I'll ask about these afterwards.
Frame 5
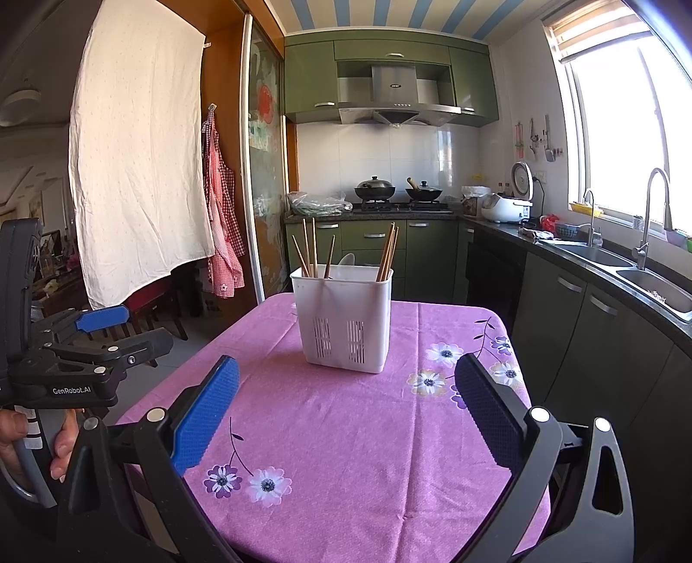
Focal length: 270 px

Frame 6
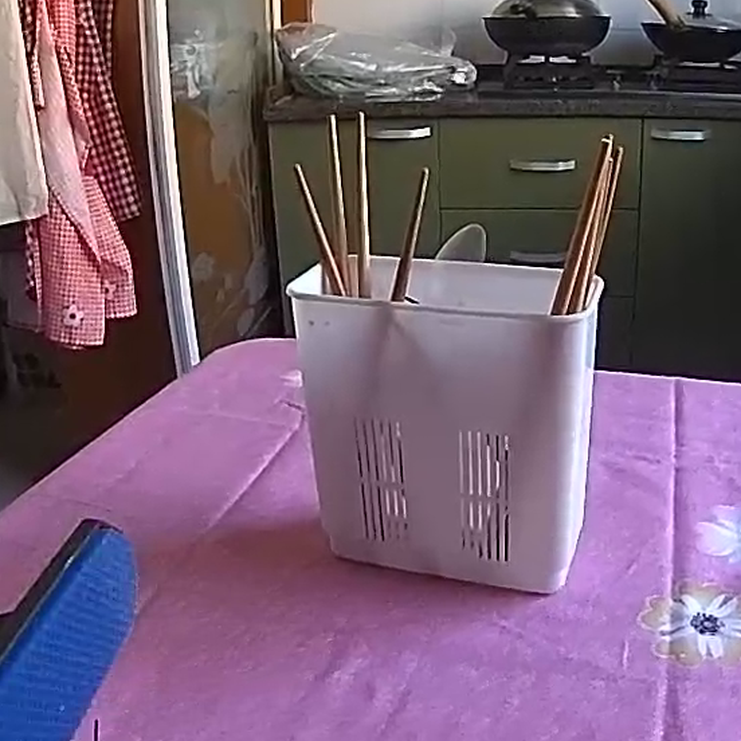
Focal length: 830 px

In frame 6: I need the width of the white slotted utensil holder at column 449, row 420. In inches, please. About 5.5 inches, judging by the image.
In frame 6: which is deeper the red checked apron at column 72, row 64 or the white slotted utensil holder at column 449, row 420 Looks like the red checked apron.
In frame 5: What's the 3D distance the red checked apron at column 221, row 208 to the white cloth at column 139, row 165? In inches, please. About 20.0 inches, straight-line.
